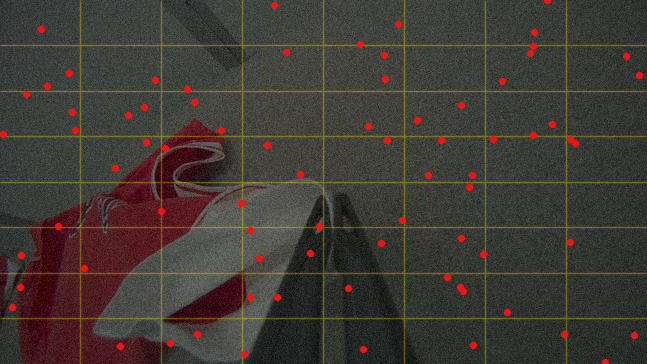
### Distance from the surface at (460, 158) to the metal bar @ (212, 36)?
24.2 in

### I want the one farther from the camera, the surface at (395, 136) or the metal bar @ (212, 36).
the metal bar @ (212, 36)

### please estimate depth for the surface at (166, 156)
8.3 in

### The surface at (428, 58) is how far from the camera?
7.5 in

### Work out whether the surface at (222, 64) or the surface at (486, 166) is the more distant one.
the surface at (222, 64)

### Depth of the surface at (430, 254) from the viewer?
5.3 in

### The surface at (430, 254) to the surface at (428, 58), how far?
5.8 in

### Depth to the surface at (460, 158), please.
5.9 in

